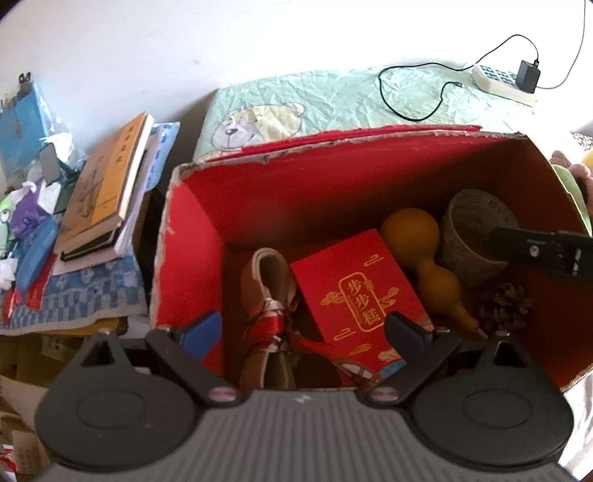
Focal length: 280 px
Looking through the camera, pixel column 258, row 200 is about 22 centimeters away.
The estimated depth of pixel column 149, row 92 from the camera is 47 centimeters.
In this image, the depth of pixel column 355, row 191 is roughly 22 centimeters.
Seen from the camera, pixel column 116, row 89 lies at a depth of 43 centimeters.
